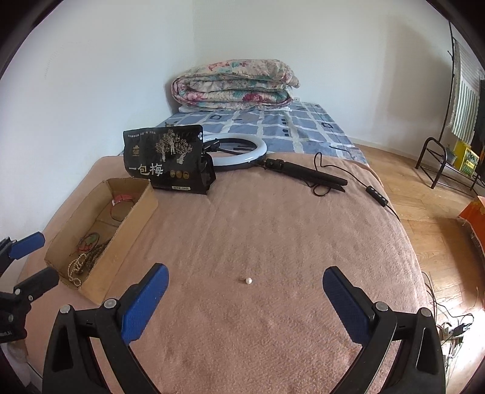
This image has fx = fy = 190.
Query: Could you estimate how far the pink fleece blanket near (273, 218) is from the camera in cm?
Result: 34.6
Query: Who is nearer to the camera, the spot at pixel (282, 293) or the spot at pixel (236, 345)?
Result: spot at pixel (236, 345)
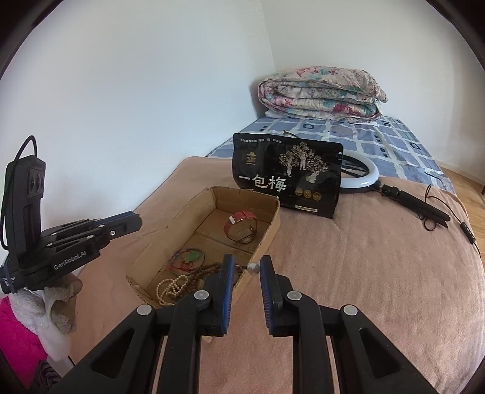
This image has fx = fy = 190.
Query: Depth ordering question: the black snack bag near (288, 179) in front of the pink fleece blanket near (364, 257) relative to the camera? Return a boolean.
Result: False
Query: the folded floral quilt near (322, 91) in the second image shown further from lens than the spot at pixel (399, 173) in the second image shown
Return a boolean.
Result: True
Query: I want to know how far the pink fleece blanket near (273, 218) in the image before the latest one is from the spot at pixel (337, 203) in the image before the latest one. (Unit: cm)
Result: 15.3
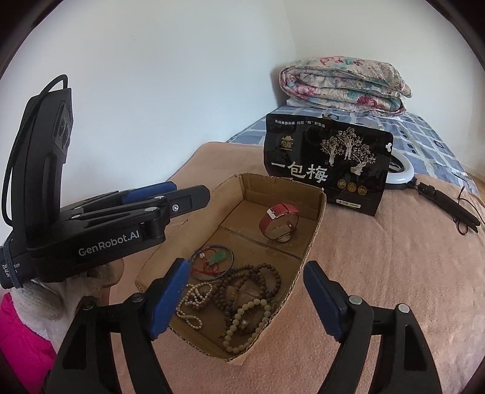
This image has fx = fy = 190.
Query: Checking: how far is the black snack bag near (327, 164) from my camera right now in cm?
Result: 29.3
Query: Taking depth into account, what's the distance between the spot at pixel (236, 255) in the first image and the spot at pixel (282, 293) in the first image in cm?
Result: 9.4
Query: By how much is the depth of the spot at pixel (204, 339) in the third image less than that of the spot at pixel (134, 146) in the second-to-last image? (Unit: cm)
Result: 27.7
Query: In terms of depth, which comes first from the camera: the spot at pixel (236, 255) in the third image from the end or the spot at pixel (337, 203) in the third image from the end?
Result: spot at pixel (236, 255) in the third image from the end
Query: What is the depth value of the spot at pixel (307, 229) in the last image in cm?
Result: 28.5
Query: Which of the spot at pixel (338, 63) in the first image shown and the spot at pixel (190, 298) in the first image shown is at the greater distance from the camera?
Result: spot at pixel (338, 63) in the first image shown
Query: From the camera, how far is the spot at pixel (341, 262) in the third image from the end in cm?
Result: 26.8
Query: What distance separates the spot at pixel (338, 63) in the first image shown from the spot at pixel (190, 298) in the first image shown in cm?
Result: 167.8
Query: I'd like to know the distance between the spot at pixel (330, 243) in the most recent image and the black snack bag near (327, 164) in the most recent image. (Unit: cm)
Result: 13.5
